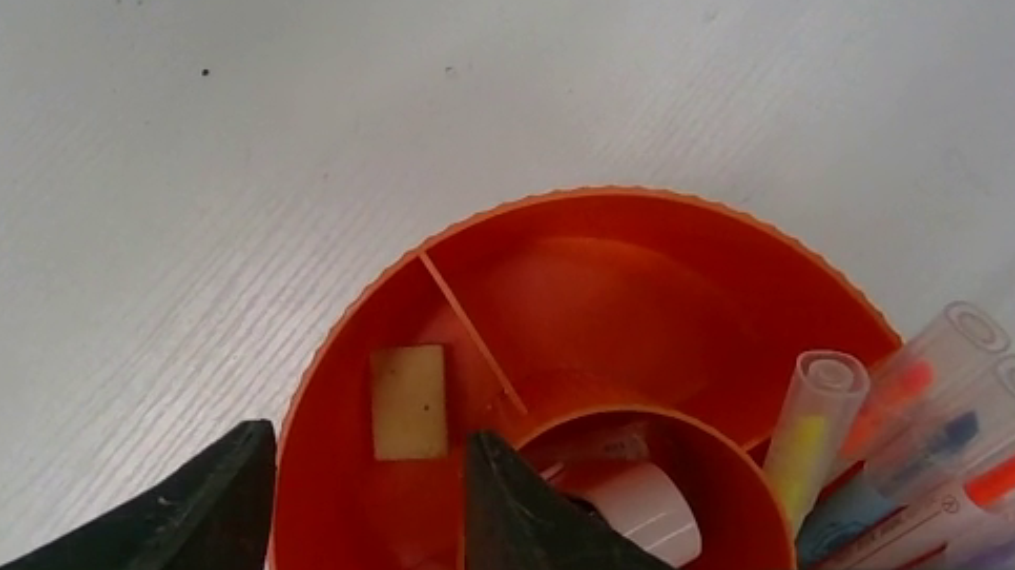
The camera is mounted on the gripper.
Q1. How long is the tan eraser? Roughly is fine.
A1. 0.03 metres

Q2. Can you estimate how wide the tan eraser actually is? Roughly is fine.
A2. 0.02 metres

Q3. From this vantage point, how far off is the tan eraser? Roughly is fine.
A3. 0.24 metres

